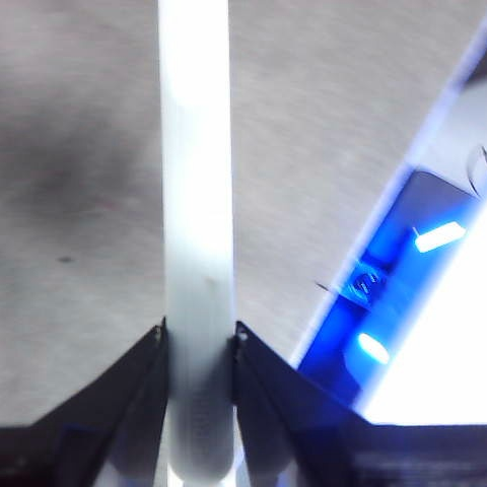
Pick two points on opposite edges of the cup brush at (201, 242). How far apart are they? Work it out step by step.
True size ≈ 1.7 cm
Endpoints: (165, 243), (233, 242)
Apparent size = √((233 − 165)² + (243 − 242)²) = 68 px
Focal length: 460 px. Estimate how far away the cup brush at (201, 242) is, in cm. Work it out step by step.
Distance = focal length × true size / apparent size = 460 × 1.7 / 68 = 11.5 cm
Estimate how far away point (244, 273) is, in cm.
27.7
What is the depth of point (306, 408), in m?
0.084
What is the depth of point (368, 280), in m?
0.831
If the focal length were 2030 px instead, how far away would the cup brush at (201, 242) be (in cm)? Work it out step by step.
Distance = focal length × true size / apparent size = 2030 × 1.7 / 68 = 50.8 cm
